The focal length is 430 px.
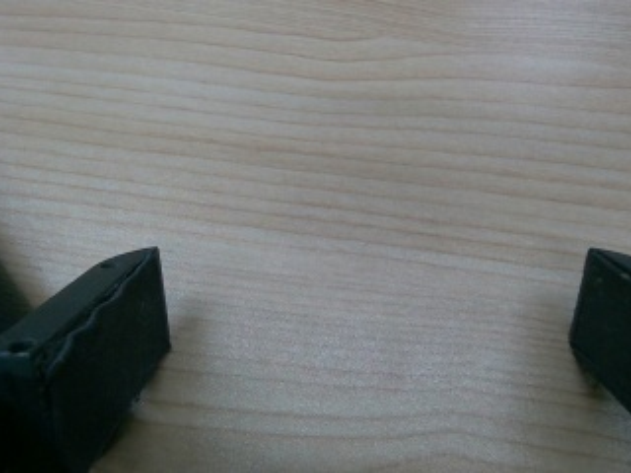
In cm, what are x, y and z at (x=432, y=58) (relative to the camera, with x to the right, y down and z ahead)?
(3.8, -5.7, 13.5)

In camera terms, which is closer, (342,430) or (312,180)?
(342,430)

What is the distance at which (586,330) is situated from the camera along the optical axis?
0.078 m

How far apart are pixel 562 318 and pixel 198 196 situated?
3.71 inches

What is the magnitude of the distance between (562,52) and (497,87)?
28 millimetres

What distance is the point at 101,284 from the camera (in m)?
0.069

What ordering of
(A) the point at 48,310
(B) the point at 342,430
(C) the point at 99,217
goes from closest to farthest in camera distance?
(A) the point at 48,310 < (B) the point at 342,430 < (C) the point at 99,217

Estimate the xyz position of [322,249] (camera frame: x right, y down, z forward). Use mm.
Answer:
(2, 3, 106)

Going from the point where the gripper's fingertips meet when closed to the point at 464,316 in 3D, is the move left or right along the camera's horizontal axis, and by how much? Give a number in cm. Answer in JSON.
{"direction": "right", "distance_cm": 2.1}

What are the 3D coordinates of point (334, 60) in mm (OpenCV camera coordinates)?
(6, -56, 136)

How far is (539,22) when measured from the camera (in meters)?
0.141

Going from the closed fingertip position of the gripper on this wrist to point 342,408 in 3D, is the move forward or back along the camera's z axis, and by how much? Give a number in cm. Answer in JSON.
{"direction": "back", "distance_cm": 2.3}

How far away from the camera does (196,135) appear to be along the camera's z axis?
124 mm

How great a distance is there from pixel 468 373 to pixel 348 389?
0.086ft

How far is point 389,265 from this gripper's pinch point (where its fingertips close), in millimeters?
10

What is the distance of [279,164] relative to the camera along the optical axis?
0.387 ft

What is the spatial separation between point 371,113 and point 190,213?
5.9 centimetres

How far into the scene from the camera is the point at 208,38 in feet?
0.468

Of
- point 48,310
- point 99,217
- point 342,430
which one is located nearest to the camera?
point 48,310

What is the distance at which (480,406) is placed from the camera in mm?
88

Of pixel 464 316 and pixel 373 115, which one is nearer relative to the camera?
pixel 464 316

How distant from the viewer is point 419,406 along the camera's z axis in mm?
89

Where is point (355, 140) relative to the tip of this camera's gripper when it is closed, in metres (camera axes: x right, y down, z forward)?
(-0.001, -0.033, 0.009)

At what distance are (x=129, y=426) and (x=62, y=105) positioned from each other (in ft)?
0.319

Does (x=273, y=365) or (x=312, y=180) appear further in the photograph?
(x=312, y=180)

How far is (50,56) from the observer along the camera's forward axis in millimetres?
142

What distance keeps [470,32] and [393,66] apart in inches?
1.21
